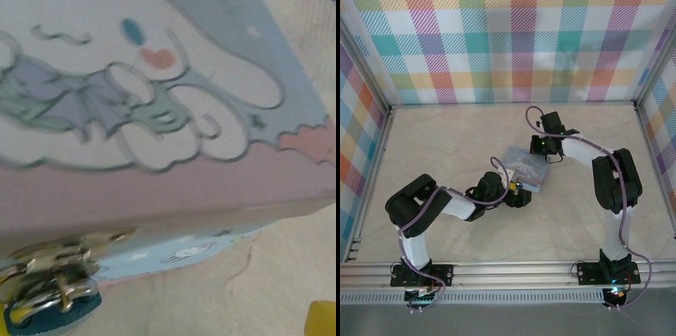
According to the camera on the gripper, do we move up or down to point at the tin box near (142, 192)? Return JSON.
=> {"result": "up"}
Estimate depth: the padlock near (52, 302). I need it in millimetres. Return JSON.
=> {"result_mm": 78}
Sideways adjustment for the padlock near (52, 302) (millimetres)? Return JSON. Positive means right.
=> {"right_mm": -24}
how much up/down does the arm need to go, in the gripper's own frame, to face the padlock near (52, 302) straight on
I need it in millimetres. Return JSON. Positive means down.
=> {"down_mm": -15}
